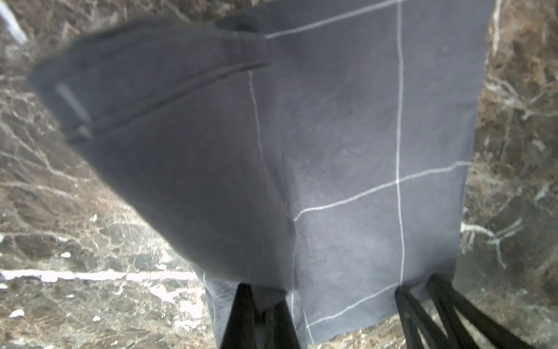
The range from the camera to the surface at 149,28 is 9 cm.
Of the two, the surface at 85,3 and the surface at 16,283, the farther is the surface at 16,283.
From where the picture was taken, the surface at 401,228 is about 16 cm away.
